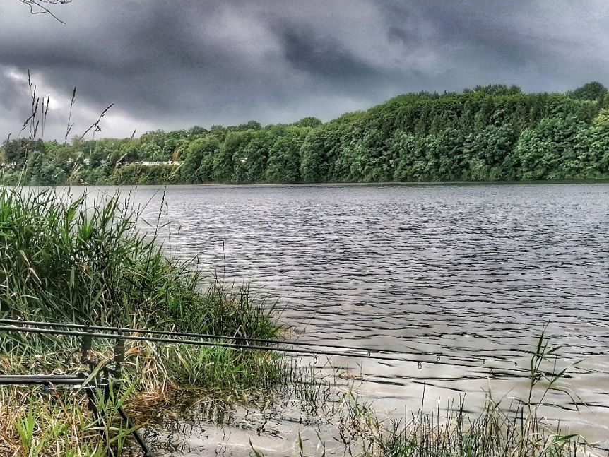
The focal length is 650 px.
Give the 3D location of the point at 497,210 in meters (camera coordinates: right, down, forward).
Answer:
(13.62, -1.25, 48.70)

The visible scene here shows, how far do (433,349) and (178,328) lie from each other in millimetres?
4777

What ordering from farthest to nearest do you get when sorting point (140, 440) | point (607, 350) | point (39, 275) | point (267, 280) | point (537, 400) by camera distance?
point (267, 280)
point (607, 350)
point (537, 400)
point (39, 275)
point (140, 440)

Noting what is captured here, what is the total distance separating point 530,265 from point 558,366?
40.0 ft

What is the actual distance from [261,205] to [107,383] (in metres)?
58.2

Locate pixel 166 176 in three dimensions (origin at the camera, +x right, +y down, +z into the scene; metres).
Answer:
(-1.91, -0.71, 8.72)

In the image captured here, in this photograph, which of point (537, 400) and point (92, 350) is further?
point (537, 400)

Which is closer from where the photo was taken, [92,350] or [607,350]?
[92,350]

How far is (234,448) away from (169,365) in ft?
6.20

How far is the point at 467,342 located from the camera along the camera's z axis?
1172cm

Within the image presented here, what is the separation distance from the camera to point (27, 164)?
766cm

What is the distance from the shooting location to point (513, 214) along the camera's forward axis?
148 feet

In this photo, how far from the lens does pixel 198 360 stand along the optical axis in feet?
25.4

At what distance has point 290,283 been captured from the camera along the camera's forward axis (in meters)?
17.5

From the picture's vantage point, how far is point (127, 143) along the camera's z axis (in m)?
7.97

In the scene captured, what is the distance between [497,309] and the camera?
48.9 feet

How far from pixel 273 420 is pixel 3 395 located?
282 centimetres

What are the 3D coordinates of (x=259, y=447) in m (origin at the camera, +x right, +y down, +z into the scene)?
(-0.42, 2.03, 5.96)

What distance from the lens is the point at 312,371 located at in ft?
28.0

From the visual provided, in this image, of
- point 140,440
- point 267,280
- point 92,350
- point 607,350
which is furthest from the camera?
point 267,280

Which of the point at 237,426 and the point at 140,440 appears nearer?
the point at 140,440

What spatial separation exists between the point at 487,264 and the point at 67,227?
1757 centimetres

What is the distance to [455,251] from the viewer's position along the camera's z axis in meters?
25.8
